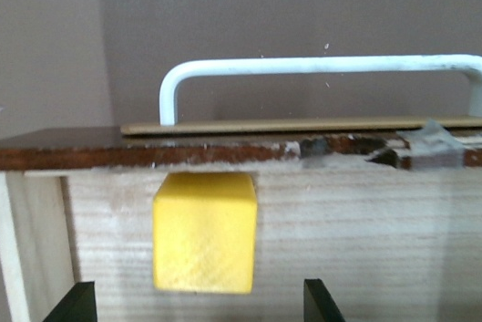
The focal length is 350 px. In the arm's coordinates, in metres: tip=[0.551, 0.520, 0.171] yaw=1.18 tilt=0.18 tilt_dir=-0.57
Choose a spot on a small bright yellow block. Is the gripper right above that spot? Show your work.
Small bright yellow block: at (204, 234)
Spot straight below the gripper: (200, 285)
Gap right in the image ≈ 0.003 m
Gap up in the image ≈ 0.025 m
Image right, in the arm's axes = (cos(yaw), sin(yaw)) = (cos(1.18), sin(1.18)) = (0.381, 0.925)
Image up, in the arm's axes = (-sin(yaw), cos(yaw)) = (-0.925, 0.381)
Move = gap right · image right + gap up · image up = 0.003 · (0.381, 0.925) + 0.025 · (-0.925, 0.381) = (-0.022, 0.012) m
New position = tip + move = (0.551, 0.520) + (-0.022, 0.012) = (0.529, 0.532) m
Distance to move = √((-0.022)² + 0.012²) = 0.025 m
Lined up (within 0.02 m)? 0.025 ≥ 0.02, so no
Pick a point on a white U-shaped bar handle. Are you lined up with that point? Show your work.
White U-shaped bar handle: at (332, 65)
Spot straight below the gripper: (200, 285)
Gap right in the image ≈ 0.061 m
Gap up in the image ≈ 0.098 m
Image right, in the arm's axes = (cos(yaw), sin(yaw)) = (cos(1.18), sin(1.18)) = (0.381, 0.925)
Image up, in the arm's axes = (-sin(yaw), cos(yaw)) = (-0.925, 0.381)
Move = gap right · image right + gap up · image up = 0.061 · (0.381, 0.925) + 0.098 · (-0.925, 0.381) = (-0.067, 0.094) m
New position = tip + move = (0.551, 0.520) + (-0.067, 0.094) = (0.484, 0.614) m
Distance to move = √((-0.067)² + 0.094²) = 0.115 m
Lined up (within 0.02 m)? 0.115 ≥ 0.02, so no
